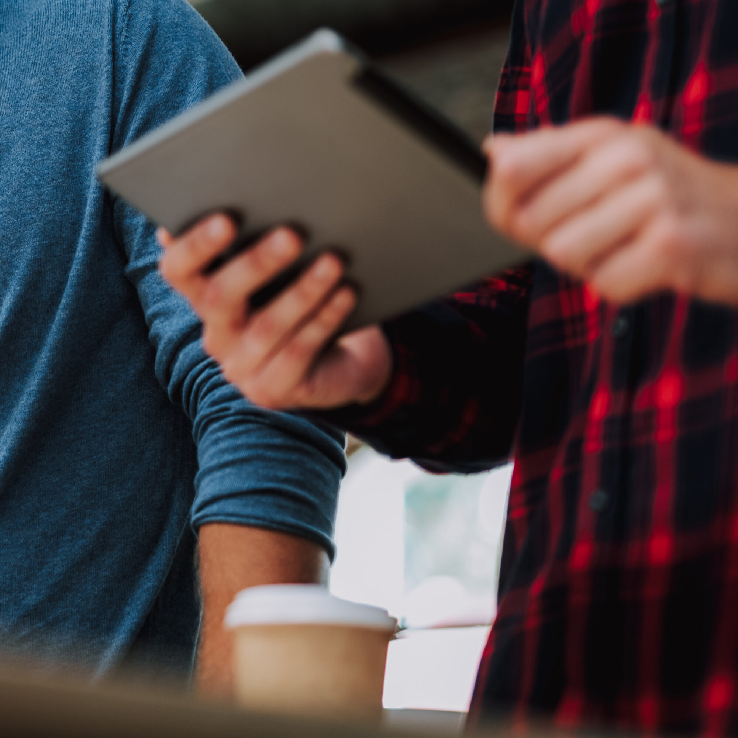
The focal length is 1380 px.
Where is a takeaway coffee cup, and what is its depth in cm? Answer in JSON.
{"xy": [309, 651], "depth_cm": 71.0}
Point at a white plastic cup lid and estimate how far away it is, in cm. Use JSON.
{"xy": [302, 608], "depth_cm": 71.4}
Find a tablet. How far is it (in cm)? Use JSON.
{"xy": [327, 177], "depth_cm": 82.0}
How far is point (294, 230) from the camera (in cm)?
84.8
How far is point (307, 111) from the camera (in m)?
0.78
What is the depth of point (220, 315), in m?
0.89
